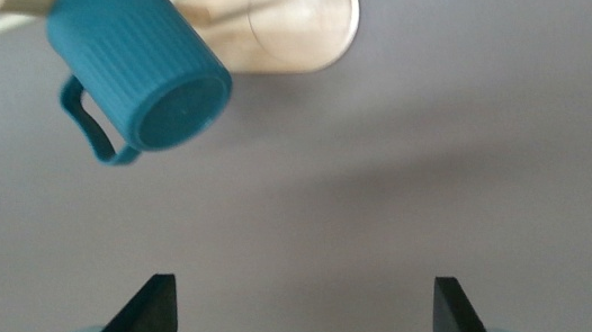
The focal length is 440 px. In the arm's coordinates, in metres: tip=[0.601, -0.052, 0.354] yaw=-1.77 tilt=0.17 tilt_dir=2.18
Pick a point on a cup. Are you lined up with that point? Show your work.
Cup: at (132, 53)
Going straight down, the gripper lands at: (361, 108)
Offset right in the picture ≈ -0.116 m
Offset up in the picture ≈ 0.082 m
Picture right, in the arm's axes = (cos(yaw), sin(yaw)) = (cos(-1.77), sin(-1.77)) = (-0.198, -0.980)
Picture up, in the arm's axes = (-sin(yaw), cos(yaw)) = (0.980, -0.198)
Move = offset right × picture right + offset up × picture up = -0.116 × (-0.198, -0.980) + 0.082 × (0.980, -0.198) = (0.103, 0.097) m
New position = tip + move = (0.601, -0.052) + (0.103, 0.097) = (0.704, 0.045) m
Length of the move = √(0.103² + 0.097²) = 0.141 m
Lined up (within 0.02 m)? 0.141 ≥ 0.02, so no
